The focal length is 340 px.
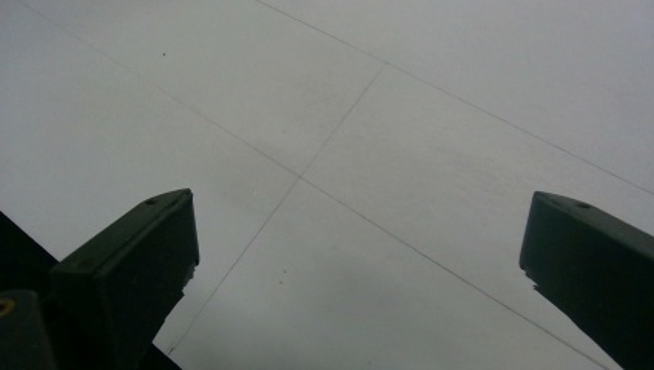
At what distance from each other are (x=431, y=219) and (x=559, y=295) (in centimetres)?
9.8

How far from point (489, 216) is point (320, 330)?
0.342 ft

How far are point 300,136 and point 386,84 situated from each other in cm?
6.3

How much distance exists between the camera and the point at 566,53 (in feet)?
0.684

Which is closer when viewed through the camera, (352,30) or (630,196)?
(630,196)

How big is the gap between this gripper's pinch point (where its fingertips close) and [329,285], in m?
0.070

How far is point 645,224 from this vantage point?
169 mm

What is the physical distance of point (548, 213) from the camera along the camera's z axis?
80 mm

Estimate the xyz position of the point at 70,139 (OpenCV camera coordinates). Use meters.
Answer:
(-0.156, -0.027, 0.202)

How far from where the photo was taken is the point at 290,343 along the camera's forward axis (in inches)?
6.22

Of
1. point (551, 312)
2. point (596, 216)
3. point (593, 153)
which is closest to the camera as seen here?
point (596, 216)

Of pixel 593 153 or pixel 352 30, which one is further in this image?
pixel 352 30

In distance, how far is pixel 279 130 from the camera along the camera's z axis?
19.8 cm

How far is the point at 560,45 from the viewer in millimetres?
211

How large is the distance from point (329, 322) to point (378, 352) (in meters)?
0.026

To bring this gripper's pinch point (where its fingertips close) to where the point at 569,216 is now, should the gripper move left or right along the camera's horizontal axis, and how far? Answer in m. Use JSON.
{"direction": "right", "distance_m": 0.045}

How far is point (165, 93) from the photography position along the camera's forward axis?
0.211 m

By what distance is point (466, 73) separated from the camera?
0.207m

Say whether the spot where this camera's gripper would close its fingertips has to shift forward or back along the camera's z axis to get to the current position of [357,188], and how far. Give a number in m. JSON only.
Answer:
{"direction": "forward", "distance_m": 0.071}

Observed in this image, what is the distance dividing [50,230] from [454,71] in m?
0.251

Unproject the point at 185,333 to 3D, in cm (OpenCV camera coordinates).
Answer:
(-6.8, 7.2, 16.1)

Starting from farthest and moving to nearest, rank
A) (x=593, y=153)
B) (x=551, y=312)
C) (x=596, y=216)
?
1. (x=593, y=153)
2. (x=551, y=312)
3. (x=596, y=216)

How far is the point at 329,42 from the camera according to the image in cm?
22.0

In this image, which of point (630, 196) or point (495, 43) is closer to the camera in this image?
point (630, 196)

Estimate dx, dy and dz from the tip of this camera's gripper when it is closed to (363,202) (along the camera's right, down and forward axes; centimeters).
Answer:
(1.1, 0.3, 6.8)

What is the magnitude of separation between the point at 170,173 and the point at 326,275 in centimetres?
10.6

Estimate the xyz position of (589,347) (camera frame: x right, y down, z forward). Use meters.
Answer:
(0.120, 0.075, 0.152)
